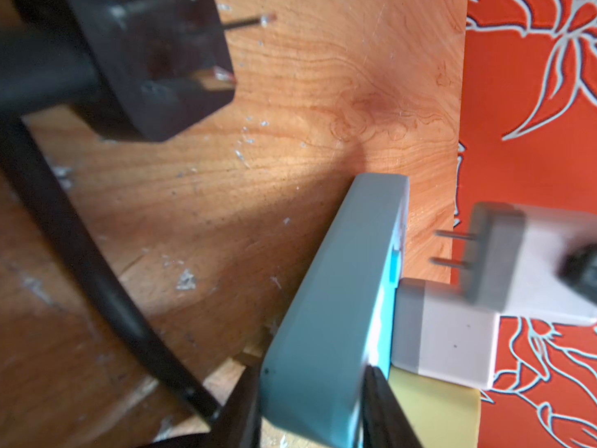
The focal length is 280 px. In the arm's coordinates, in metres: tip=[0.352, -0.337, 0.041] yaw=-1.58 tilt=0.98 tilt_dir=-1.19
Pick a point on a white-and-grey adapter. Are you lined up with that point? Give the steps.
White-and-grey adapter: pixel (443, 340)
Spot straight below the gripper: (255, 354)
Offset right in the image ≈ 0.078 m
Offset up in the image ≈ -0.012 m (measured in the arm's xy plane; from this camera angle, the point appears above the landing spot)
Image right, in the arm's axes = (cos(yaw), sin(yaw)) = (cos(-1.58), sin(-1.58)) = (-0.009, -1.000)
Image up, in the arm's axes = (-sin(yaw), cos(yaw)) = (1.000, -0.009)
Move = offset right × image right + offset up × image up = 0.078 × (-0.009, -1.000) + (-0.012) × (1.000, -0.009) = (-0.013, -0.078) m
Goal = tip + move = (0.352, -0.337) + (-0.013, -0.078) = (0.339, -0.415) m
Length of the move = √((-0.013)² + (-0.078)²) = 0.079 m
Lined up (within 0.02 m)? 0.079 ≥ 0.02, so no
